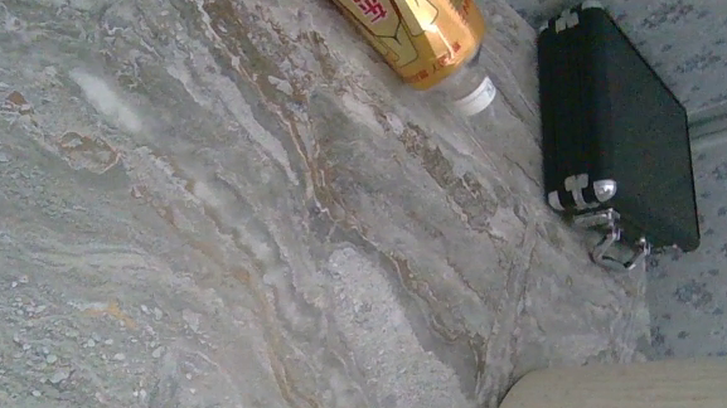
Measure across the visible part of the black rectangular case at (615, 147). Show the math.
Actual span ≈ 29.4 cm
Endpoints: (600, 5), (628, 267)
Apparent span = √((628 - 600)² + (267 - 5)²) = 263 px
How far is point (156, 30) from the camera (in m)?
0.235
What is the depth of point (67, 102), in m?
0.204
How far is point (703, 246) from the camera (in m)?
0.710
